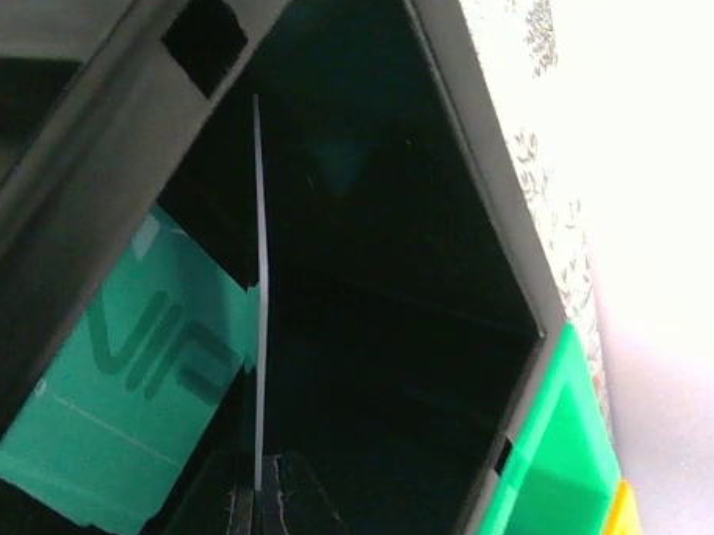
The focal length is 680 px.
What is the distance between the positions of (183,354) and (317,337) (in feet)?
0.11

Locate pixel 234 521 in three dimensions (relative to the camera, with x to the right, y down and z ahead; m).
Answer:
(-0.013, 0.027, 0.071)

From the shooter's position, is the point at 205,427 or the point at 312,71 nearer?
the point at 312,71

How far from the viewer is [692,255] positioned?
0.41 meters

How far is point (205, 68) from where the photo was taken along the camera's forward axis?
0.06m

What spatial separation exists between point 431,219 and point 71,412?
7.6 cm

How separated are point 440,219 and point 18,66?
0.08 meters

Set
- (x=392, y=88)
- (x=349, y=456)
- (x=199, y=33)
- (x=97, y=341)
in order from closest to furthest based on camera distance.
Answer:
(x=199, y=33) < (x=392, y=88) < (x=97, y=341) < (x=349, y=456)

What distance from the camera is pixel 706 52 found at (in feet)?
1.01

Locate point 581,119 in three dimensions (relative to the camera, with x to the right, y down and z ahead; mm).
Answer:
(113, -76, 367)

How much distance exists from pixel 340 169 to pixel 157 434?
0.233ft

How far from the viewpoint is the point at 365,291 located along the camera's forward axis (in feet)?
0.54

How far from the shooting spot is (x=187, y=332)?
144 millimetres

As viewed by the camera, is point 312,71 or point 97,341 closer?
point 312,71

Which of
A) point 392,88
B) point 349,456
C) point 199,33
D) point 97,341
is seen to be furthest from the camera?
point 349,456

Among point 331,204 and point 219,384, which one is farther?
point 219,384

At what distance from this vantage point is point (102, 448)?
13.2 cm

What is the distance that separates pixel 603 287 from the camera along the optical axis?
0.47 m

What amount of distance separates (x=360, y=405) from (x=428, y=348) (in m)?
0.02

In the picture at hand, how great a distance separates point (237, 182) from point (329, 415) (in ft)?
0.18

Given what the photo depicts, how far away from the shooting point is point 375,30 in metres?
0.08

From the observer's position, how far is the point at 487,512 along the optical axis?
0.14 metres

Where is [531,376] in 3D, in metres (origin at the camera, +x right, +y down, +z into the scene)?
(0.034, 0.022, 0.145)
